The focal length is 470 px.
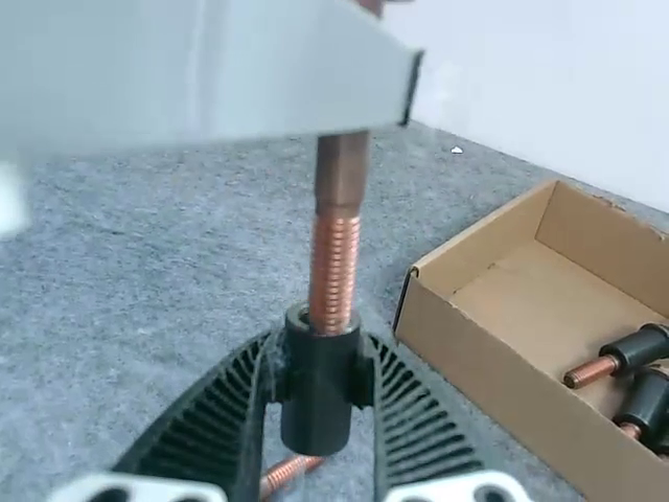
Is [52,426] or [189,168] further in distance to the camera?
[189,168]

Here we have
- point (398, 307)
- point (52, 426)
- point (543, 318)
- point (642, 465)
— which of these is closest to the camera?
point (642, 465)

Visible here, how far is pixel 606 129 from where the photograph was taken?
0.395 m

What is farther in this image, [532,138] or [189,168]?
[532,138]

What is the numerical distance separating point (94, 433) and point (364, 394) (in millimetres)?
153

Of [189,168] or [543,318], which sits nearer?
[543,318]

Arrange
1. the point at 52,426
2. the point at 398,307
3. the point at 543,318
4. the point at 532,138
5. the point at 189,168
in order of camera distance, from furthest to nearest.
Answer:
the point at 532,138, the point at 189,168, the point at 543,318, the point at 398,307, the point at 52,426

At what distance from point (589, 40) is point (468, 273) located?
22.7 cm

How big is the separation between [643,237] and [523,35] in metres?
0.204

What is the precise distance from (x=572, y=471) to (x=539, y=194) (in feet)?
0.559

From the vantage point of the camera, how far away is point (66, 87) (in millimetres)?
41

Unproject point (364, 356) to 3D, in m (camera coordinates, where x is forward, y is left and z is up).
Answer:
(0.113, -0.004, -0.025)

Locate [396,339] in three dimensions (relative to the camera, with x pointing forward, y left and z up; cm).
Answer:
(26.3, -2.8, -4.9)

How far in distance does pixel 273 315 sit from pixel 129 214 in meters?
0.132

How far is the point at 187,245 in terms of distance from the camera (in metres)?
0.302

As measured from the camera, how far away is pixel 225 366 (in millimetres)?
105

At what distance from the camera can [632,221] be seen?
0.292 meters

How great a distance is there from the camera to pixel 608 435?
183 millimetres

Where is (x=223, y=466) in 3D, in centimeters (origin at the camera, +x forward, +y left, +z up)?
(7.9, 2.1, -3.6)

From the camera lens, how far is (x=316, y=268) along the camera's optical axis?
102 millimetres

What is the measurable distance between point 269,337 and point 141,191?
0.264 m

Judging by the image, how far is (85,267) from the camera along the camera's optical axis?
27.8 cm

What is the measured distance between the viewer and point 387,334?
0.264m
